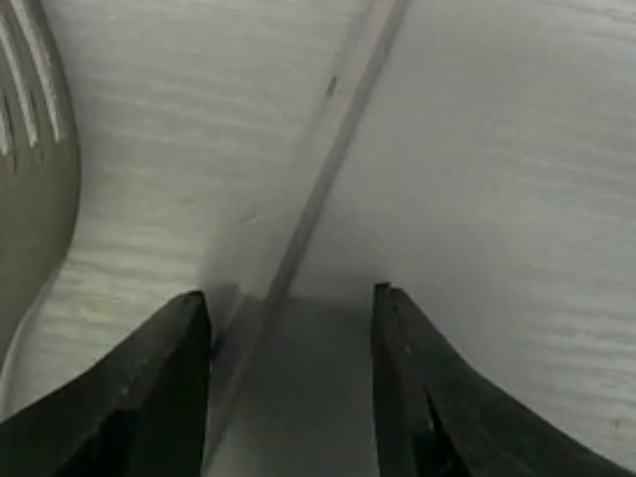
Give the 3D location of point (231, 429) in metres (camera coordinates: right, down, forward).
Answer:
(-0.014, 0.032, 0.157)

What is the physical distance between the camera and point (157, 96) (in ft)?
0.47

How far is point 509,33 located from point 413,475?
0.234ft

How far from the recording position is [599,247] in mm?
144

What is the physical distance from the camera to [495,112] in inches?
5.51

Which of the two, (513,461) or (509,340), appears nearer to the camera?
(513,461)

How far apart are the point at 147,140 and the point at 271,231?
2.4 centimetres

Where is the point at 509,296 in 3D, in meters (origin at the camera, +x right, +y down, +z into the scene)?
(0.030, 0.009, 0.147)

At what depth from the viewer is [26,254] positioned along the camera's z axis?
0.14 metres

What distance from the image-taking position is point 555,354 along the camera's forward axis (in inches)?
5.84

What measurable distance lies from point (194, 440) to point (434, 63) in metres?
0.07

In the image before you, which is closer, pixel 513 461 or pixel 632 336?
pixel 513 461

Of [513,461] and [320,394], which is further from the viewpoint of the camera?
[320,394]

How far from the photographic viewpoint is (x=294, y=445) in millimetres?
156

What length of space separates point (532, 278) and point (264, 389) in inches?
1.87

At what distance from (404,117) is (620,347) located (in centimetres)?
5.1

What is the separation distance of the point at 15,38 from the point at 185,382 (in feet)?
0.20

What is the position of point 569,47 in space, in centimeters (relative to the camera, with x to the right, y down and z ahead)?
(3.8, -2.9, 13.7)

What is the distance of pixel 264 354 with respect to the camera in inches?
6.02

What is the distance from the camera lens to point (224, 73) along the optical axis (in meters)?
0.14

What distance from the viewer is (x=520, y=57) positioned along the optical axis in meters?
0.14
